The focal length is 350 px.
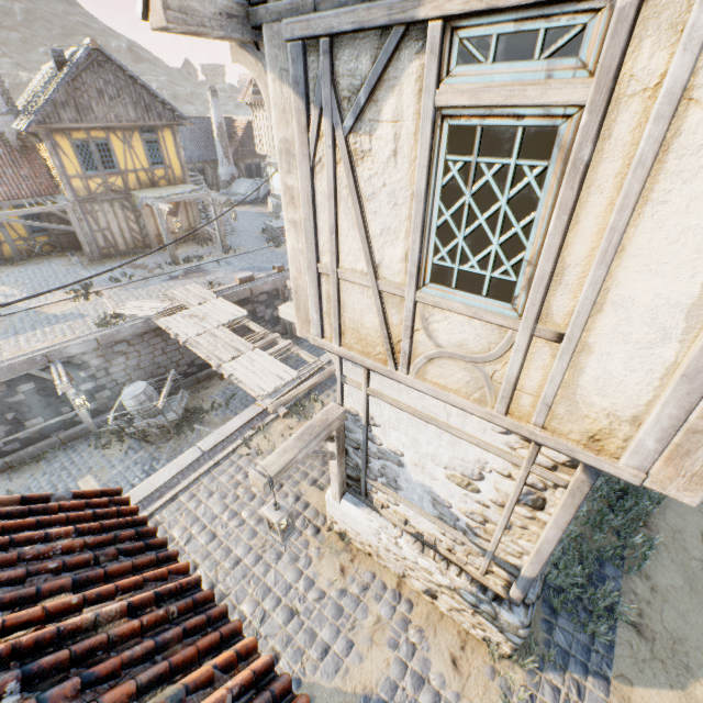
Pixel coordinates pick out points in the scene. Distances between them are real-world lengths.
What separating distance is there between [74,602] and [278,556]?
4.23 metres

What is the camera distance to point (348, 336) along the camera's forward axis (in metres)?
4.00

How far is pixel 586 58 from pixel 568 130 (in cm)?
32

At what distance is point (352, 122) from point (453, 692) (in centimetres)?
678

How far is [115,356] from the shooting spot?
42.5 feet

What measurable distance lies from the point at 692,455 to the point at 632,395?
1.80 feet

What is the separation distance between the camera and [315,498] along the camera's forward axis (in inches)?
278

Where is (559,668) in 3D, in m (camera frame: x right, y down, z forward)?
(2.89, 4.40, 4.88)

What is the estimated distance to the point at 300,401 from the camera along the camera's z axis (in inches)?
371

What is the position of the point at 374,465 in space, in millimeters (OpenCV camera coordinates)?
(336, 1698, 5250)

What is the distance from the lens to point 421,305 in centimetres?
321

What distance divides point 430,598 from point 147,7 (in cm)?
753

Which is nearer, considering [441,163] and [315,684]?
[441,163]

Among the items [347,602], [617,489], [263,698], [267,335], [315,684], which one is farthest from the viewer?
[267,335]

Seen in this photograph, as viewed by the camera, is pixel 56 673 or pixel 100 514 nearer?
pixel 56 673

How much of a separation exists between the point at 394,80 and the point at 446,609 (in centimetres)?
659

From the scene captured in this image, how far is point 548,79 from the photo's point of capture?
6.54 feet

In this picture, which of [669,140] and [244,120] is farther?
[244,120]

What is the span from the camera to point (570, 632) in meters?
5.22

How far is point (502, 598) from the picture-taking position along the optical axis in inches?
186

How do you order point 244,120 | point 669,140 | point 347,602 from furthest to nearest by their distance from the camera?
point 244,120, point 347,602, point 669,140

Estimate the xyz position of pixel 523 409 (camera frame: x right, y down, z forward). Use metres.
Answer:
(1.50, 0.50, 3.06)

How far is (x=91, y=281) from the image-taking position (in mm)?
15781
